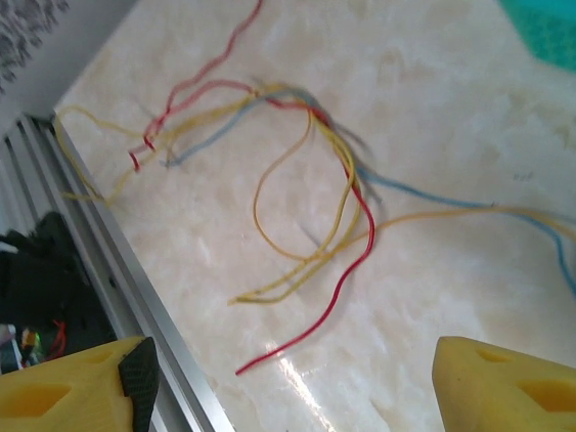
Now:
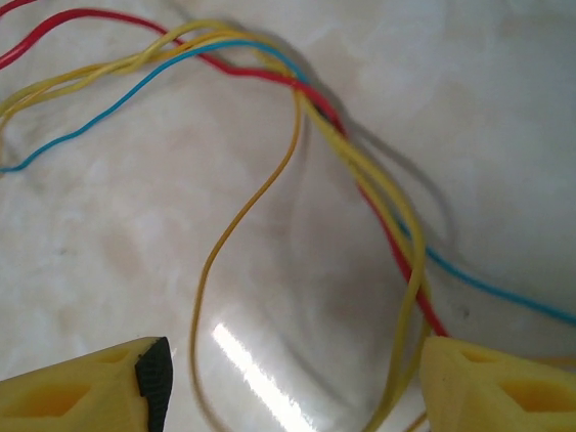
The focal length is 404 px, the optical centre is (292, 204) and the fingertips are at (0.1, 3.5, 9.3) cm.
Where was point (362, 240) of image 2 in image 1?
[336, 175]
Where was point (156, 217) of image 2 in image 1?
[242, 177]
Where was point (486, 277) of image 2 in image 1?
[389, 182]
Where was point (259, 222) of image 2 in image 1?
[291, 173]
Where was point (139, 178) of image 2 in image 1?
[236, 161]
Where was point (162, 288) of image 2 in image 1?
[243, 209]
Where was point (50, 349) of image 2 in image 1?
[187, 246]
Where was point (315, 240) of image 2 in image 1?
[315, 178]
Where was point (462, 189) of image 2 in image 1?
[381, 147]
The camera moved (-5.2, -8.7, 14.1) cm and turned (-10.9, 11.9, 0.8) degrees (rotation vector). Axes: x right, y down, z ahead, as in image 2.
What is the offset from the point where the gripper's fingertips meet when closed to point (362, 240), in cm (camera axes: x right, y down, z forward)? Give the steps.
In image 1: (336, 175)
Lens distortion: small
With the camera's turn undone = (336, 175) rotated by (10.9, -11.9, -0.8) degrees = (251, 95)
Disparity in y = 95 − 240 = -145 px
Pixels from centre = 95 − 204 = -109 px
Depth = (focal length × move down − pixels from centre × move ahead) / disparity = (404 × (-8.7) − (-109) × 14.1) / (-145) = (-3514.8 − (-1536.9)) / (-145) = -1977.9 / (-145) = 13.6 cm
Right of the camera = (x − centre x) × depth / focal length = (362 − 292) × 13.6 / 404 = 2.4 cm
Down from the camera = (y − centre y) × depth / focal length = (240 − 204) × 13.6 / 404 = 1.2 cm
From the fingertips = (right, down, depth) − fingertips = (2.4, 1.2, 13.6) − (0.1, 3.5, 9.3) = (2.3, -2.3, 4.3) cm
Between the fingers? no
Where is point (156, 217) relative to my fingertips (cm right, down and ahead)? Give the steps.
In image 1: (242, 177)
Lens distortion: small
With the camera's turn undone = (242, 177) rotated by (10.9, -11.9, -0.8) degrees = (149, 96)
Disparity in y = 96 − 217 = -121 px
Pixels from centre = 96 − 204 = -108 px
Depth = (focal length × move down − pixels from centre × move ahead) / disparity = (404 × (-8.7) − (-108) × 14.1) / (-121) = (-3514.8 − (-1522.8)) / (-121) = -1992 / (-121) = 16.5 cm
Right of the camera = (x − centre x) × depth / focal length = (156 − 292) × 16.5 / 404 = -5.6 cm
Down from the camera = (y − centre y) × depth / focal length = (217 − 204) × 16.5 / 404 = 0.5 cm
From the fingertips = (right, down, depth) − fingertips = (-5.6, 0.5, 16.5) − (0.1, 3.5, 9.3) = (-5.7, -3.0, 7.2) cm
Between the fingers? no
